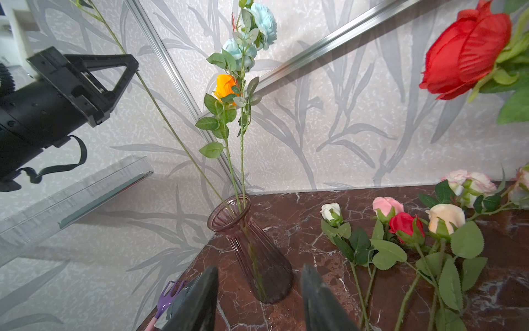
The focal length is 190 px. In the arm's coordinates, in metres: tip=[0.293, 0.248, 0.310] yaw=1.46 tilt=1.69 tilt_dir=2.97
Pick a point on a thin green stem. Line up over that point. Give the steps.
Thin green stem: at (364, 314)
Where the gripper would land: below the picture
Error right in the picture ≈ 0.051 m
Error up in the picture ≈ 0.141 m
Picture right, in the arm's axes = (cos(yaw), sin(yaw)) = (cos(1.46), sin(1.46)) = (0.111, 0.994)
Picture up, in the arm's axes = (-sin(yaw), cos(yaw)) = (-0.994, 0.111)
Move = error right · picture right + error up · picture up = 0.051 · (0.111, 0.994) + 0.141 · (-0.994, 0.111) = (-0.134, 0.066) m
Target = tip + move = (0.293, 0.248) + (-0.134, 0.066) = (0.159, 0.314) m
Distance to move = √((-0.134)² + 0.066²) = 0.149 m
Already lined up (within 0.02 m)? 0.149 ≥ 0.02, so no
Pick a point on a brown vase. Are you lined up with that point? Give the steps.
Brown vase: at (265, 266)
Where the gripper would land: below the picture
Error right in the picture ≈ -0.085 m
Error up in the picture ≈ 0.225 m
Picture right, in the arm's axes = (cos(yaw), sin(yaw)) = (cos(1.46), sin(1.46)) = (0.111, 0.994)
Picture up, in the arm's axes = (-sin(yaw), cos(yaw)) = (-0.994, 0.111)
Move = error right · picture right + error up · picture up = -0.085 · (0.111, 0.994) + 0.225 · (-0.994, 0.111) = (-0.233, -0.060) m
Target = tip + move = (0.293, 0.248) + (-0.233, -0.060) = (0.060, 0.188) m
Distance to move = √((-0.233)² + (-0.060)²) = 0.241 m
Lined up (within 0.02 m)? 0.241 ≥ 0.02, so no
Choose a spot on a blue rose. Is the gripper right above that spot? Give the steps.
Blue rose: at (263, 16)
Where the gripper would land: below the picture
Error right in the picture ≈ 0.111 m
Error up in the picture ≈ 0.326 m
Picture right, in the arm's axes = (cos(yaw), sin(yaw)) = (cos(1.46), sin(1.46)) = (0.111, 0.994)
Picture up, in the arm's axes = (-sin(yaw), cos(yaw)) = (-0.994, 0.111)
Move = error right · picture right + error up · picture up = 0.111 · (0.111, 0.994) + 0.326 · (-0.994, 0.111) = (-0.312, 0.147) m
Target = tip + move = (0.293, 0.248) + (-0.312, 0.147) = (-0.019, 0.395) m
Distance to move = √((-0.312)² + 0.147²) = 0.345 m
Lined up (within 0.02 m)? 0.345 ≥ 0.02, so no
